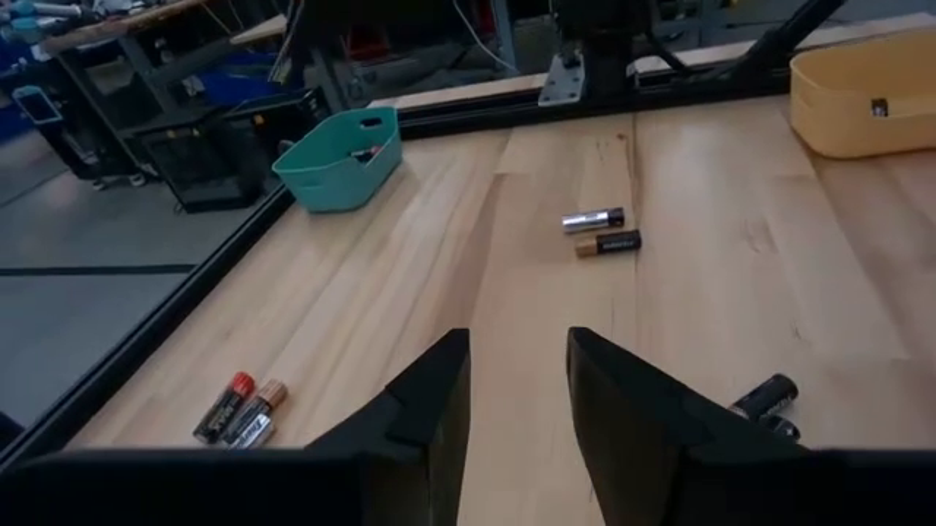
[request] Suppose the gripper grabbed at its current spot and missed the silver battery seen at <261, 428>; from the camera's view, was the miss to the right or left of the silver battery seen at <261, 428>?
[reply] Right.
[request] Because of the silver battery seen at <261, 428>, which side of the frame is the safe lane, right or left?
[reply] Right.
